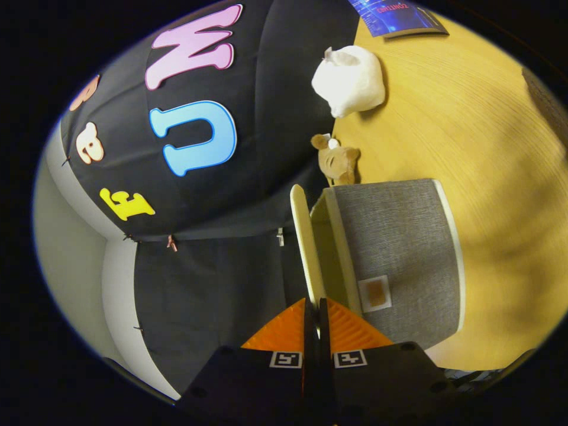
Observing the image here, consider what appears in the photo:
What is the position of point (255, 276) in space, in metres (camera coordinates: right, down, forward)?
(-0.157, 0.373, 0.962)

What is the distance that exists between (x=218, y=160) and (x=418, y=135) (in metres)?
0.667

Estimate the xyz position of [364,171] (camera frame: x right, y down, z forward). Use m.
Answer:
(0.199, -0.122, 0.448)

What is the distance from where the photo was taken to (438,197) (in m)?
0.195

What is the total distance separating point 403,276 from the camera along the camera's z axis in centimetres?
16.0

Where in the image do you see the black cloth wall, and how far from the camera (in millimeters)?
[212, 267], 1013 millimeters

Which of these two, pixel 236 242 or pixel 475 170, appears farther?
pixel 236 242

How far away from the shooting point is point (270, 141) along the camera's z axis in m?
0.657

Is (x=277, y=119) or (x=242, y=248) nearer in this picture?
(x=277, y=119)

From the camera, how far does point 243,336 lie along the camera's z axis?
0.796 meters

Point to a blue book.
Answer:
[395, 17]

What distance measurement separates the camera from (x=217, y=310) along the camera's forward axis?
88.2 cm

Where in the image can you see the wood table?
(467,118)

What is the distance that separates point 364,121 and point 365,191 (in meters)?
0.313

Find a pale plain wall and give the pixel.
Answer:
(83, 260)

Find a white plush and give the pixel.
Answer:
(349,80)

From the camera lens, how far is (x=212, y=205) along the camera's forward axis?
929 millimetres

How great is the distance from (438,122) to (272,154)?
0.605 m

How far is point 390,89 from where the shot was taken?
0.247 m

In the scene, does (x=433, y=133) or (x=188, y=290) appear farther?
(x=188, y=290)

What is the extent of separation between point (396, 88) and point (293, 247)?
92.9 cm

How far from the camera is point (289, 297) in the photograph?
88.2 cm

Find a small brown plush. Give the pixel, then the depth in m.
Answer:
(338, 161), 0.480 m
